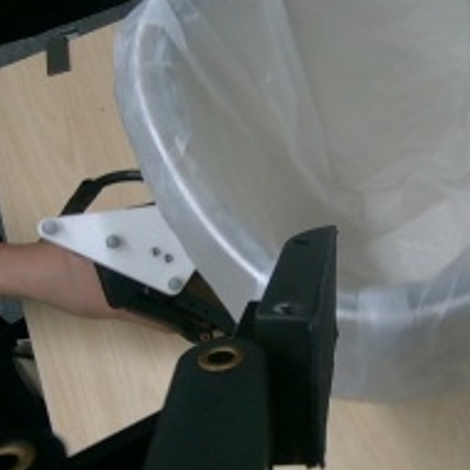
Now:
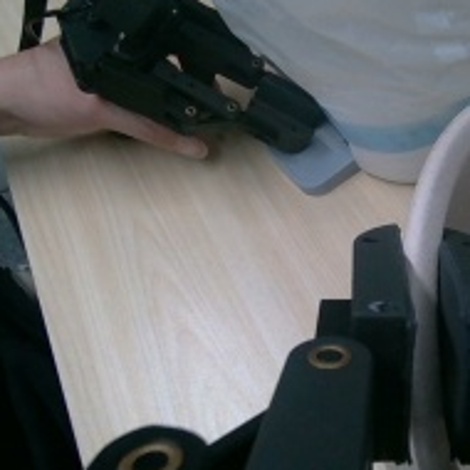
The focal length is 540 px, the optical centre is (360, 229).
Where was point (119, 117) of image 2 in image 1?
[143, 319]
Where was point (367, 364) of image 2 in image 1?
on the gripper
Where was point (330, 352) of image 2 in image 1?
on the gripper
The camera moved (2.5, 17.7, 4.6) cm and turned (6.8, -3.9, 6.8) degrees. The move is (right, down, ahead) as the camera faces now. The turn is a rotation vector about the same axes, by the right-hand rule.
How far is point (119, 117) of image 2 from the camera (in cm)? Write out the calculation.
In image 1: (143, 319)
Lens distortion: small
Without the rotation = (143, 319) rotated by (-6.8, 3.9, -6.8) degrees = (195, 407)
Shift in y = 407 − 117 = 290 px
Pixels from centre = 407 − 229 = 178 px
Depth = (focal length × move down − pixels from centre × move ahead) / shift = (540 × 17.7 − 178 × 4.6) / 290 = (9558 − 818.8) / 290 = 8739.2 / 290 = 30.1 cm
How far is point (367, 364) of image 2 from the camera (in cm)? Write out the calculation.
In image 1: it moves with the camera, so can't triangulate
Depth by eye ≈ 6.8 cm
